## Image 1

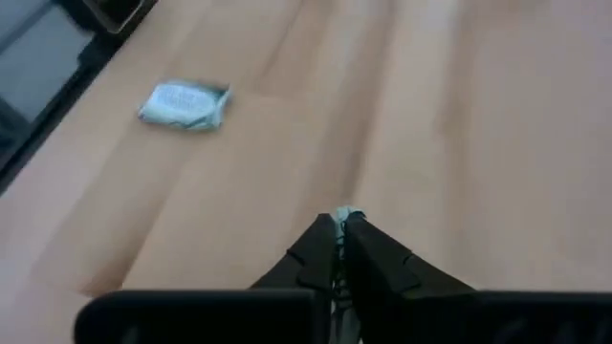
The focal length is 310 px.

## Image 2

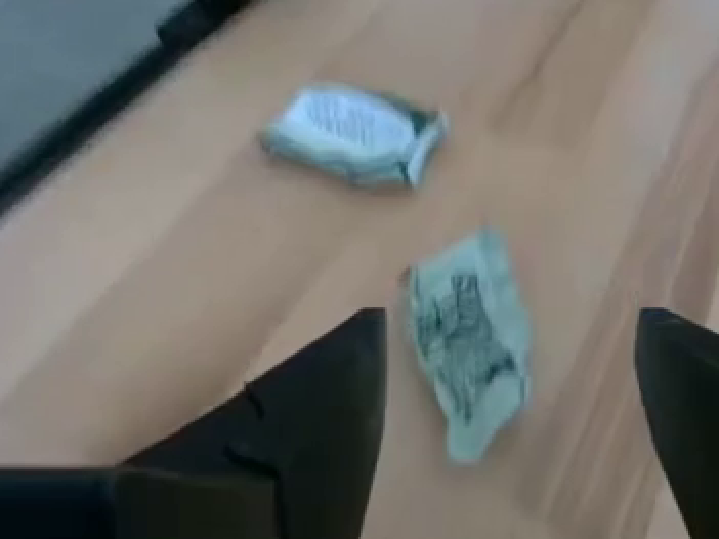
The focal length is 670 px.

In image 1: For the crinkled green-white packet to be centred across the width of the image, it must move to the right.
